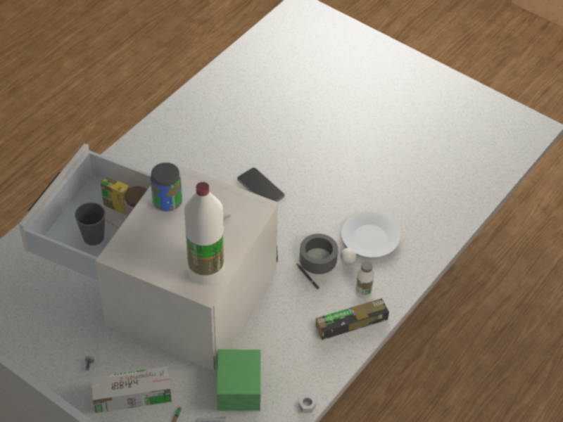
Let me know the depth of the point at (336,261). [feet] Use a full sentence.
Answer: The point at (336,261) has a depth from the camera of 10.6 feet.
what is distance of the bottle at (364,280) to the camera
[feet] Use a full sentence.
Answer: Measured from the camera, the bottle at (364,280) is 10.2 feet away.
what depth is the jar at (166,186) at
[feet] Use a full sentence.
Answer: The jar at (166,186) is at a depth of 9.6 feet.
Quick check: how far is the jar at (166,186) from the plate at (371,234) (feet)? Use a full sentence.
Answer: As the crow flies, the jar at (166,186) to the plate at (371,234) is 2.2 feet.
